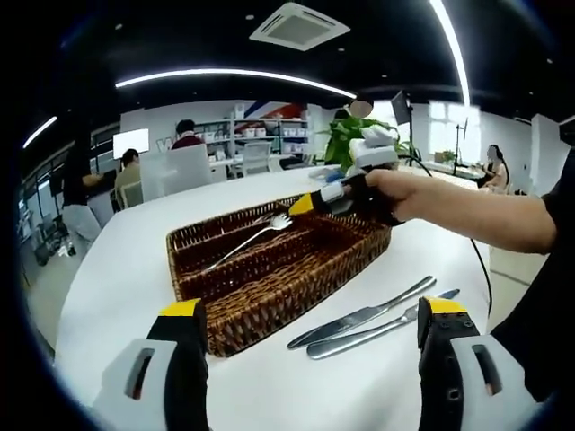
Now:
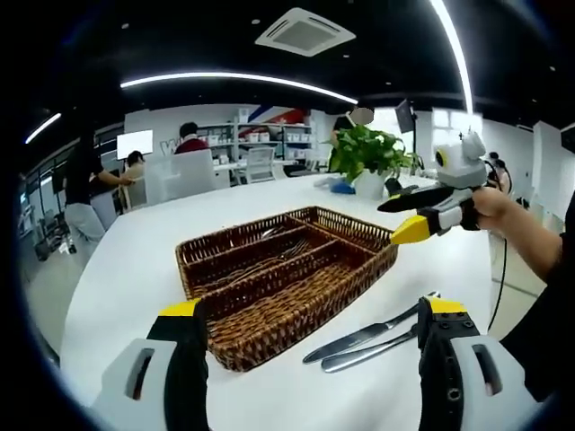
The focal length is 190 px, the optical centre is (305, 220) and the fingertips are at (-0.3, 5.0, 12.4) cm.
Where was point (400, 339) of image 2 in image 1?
[393, 324]
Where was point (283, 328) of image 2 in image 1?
[265, 309]
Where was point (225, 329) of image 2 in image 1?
[210, 313]
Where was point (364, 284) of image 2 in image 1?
[354, 267]
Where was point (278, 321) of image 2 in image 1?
[259, 301]
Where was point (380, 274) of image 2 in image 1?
[372, 257]
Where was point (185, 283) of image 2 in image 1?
[172, 267]
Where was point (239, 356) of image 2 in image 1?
[219, 338]
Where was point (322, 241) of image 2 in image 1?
[312, 225]
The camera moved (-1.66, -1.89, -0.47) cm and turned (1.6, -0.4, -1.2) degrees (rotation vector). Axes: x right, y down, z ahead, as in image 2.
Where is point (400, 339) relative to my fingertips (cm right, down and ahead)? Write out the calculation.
Same point in image 1: (393, 324)
Lens distortion: too large to triangulate
Depth ≈ 17.4 cm
Right of the camera ≈ 11.4 cm
Down from the camera ≈ 14.2 cm
Offset = (right, down, depth) - fingertips = (11.4, 14.2, 17.4) - (-0.3, 5.0, 12.4) = (11.7, 9.2, 5.0) cm
Would the fingertips close on that exact spot? no
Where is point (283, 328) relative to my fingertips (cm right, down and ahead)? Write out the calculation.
Same point in image 1: (265, 309)
Lens distortion: too large to triangulate
Depth ≈ 16.2 cm
Right of the camera ≈ -2.2 cm
Down from the camera ≈ 10.4 cm
Offset = (right, down, depth) - fingertips = (-2.2, 10.4, 16.2) - (-0.3, 5.0, 12.4) = (-1.9, 5.4, 3.8) cm
Would the fingertips close on that exact spot? no
